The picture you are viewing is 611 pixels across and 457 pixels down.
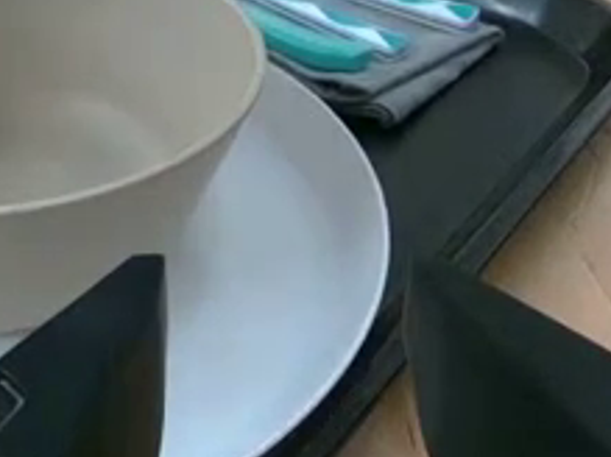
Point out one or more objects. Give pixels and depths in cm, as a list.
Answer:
- cutlery [330, 20]: 42.2 cm
- grey napkin [425, 71]: 39.6 cm

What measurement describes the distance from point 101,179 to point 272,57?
111mm

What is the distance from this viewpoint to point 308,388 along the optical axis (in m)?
0.237

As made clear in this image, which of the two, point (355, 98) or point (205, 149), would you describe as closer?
point (205, 149)

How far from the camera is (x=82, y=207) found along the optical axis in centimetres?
20.7

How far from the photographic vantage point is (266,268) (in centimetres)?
29.0

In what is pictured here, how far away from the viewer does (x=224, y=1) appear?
0.291 m

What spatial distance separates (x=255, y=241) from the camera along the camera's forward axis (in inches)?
11.77

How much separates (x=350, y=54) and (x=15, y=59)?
0.477 ft

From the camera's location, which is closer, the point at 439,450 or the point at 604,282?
the point at 439,450

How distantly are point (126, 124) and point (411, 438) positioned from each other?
15.1 centimetres

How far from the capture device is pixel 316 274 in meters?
0.284

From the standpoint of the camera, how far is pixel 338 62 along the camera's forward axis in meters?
0.391

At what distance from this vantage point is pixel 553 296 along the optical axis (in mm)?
315

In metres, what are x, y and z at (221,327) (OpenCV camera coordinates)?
(-0.026, 0.029, 0.270)

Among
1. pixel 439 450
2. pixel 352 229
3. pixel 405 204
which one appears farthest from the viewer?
pixel 405 204

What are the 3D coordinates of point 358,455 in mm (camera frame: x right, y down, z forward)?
(13, 61, 254)
